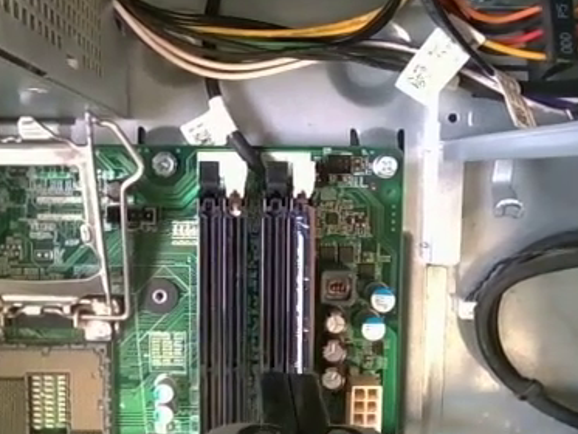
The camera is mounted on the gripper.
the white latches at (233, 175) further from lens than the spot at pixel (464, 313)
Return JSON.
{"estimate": false}

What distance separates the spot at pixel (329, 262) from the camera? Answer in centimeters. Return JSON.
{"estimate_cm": 20.5}

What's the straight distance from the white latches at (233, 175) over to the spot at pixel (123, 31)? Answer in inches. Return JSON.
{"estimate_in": 2.5}

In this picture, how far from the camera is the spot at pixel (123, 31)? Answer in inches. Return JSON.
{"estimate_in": 7.8}

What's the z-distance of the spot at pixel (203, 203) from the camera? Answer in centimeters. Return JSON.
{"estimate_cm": 18.7}

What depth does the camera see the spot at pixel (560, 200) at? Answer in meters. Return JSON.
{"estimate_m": 0.224}

